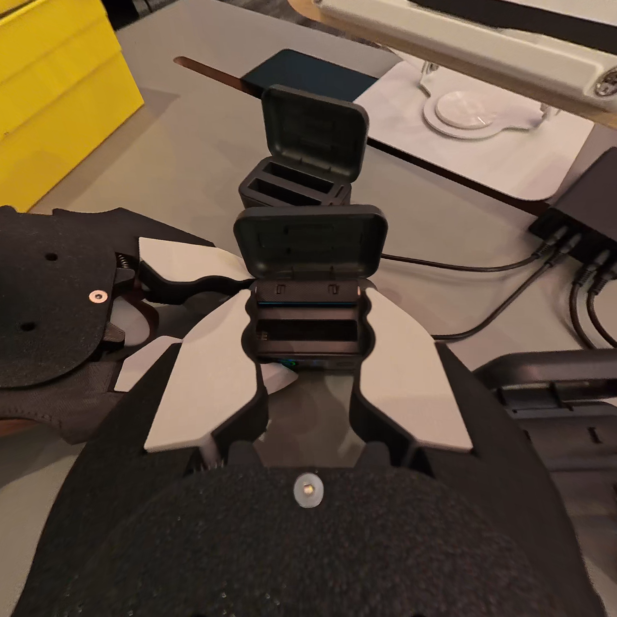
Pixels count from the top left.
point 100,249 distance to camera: 11.7 centimeters
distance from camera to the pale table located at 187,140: 29.4 centimeters
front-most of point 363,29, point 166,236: point 166,236
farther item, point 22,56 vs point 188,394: point 22,56
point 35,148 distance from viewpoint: 24.6 centimeters
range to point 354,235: 13.3 centimeters
